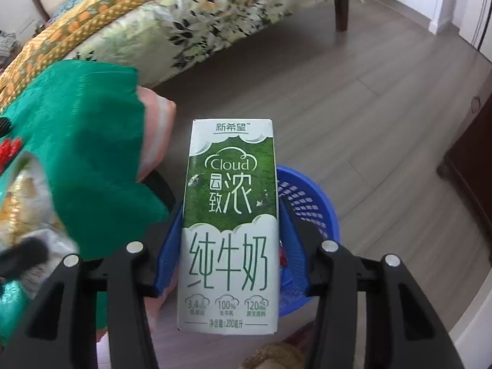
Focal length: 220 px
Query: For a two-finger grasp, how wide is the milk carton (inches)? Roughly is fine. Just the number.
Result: 2
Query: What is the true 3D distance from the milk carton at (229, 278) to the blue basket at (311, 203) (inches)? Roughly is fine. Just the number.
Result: 12
